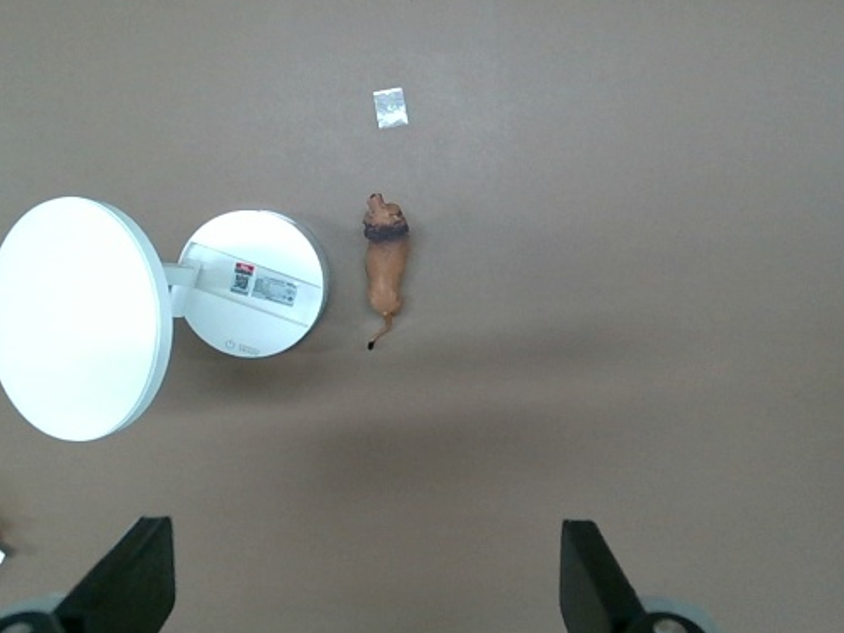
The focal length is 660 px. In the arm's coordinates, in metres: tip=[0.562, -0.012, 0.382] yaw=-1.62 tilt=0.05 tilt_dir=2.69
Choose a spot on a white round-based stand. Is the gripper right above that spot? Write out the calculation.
White round-based stand: pixel (84, 296)
Where the gripper would land: (408, 298)
Error right in the picture ~ -0.144 m
Error up in the picture ~ 0.041 m
Picture right, in the arm's axes = (cos(yaw), sin(yaw)) = (cos(-1.62), sin(-1.62)) = (-0.049, -0.999)
Picture up, in the arm's axes = (-sin(yaw), cos(yaw)) = (0.999, -0.049)
Move = error right * picture right + error up * picture up = -0.144 * (-0.049, -0.999) + 0.041 * (0.999, -0.049) = (0.048, 0.142) m
Target = tip + move = (0.562, -0.012) + (0.048, 0.142) = (0.610, 0.130) m
Distance to move = sqrt(0.048**2 + 0.142**2) = 0.150 m
Lined up (within 0.02 m)? 0.150 >= 0.02, so no
